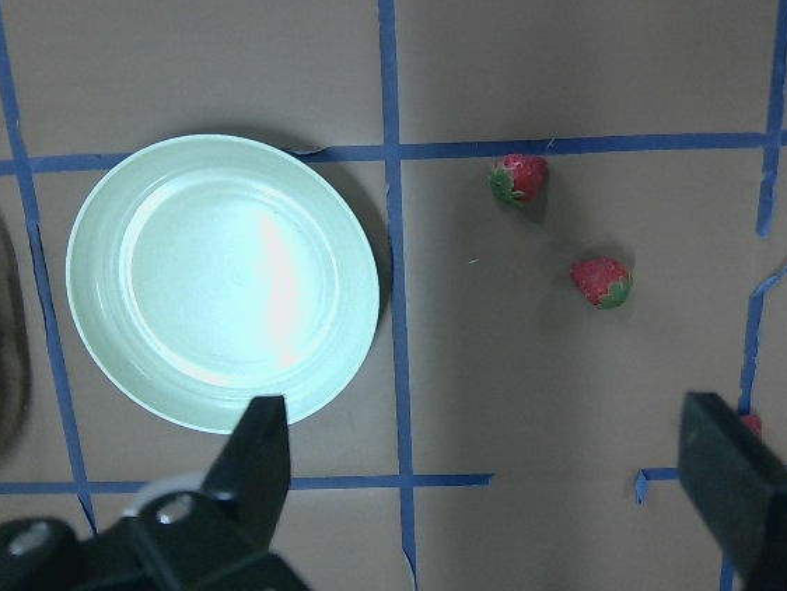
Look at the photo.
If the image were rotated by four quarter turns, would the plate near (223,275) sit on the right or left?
left

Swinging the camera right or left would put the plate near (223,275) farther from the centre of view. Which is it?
right

